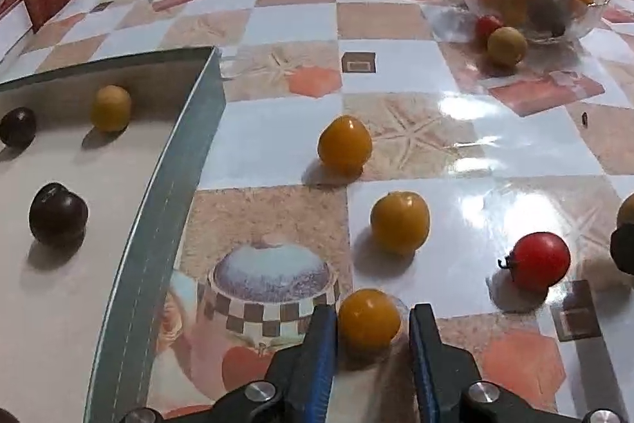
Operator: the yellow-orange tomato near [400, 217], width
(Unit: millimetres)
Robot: 21
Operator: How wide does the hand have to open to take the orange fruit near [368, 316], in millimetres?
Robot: 19
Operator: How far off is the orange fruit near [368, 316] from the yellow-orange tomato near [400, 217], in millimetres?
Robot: 37
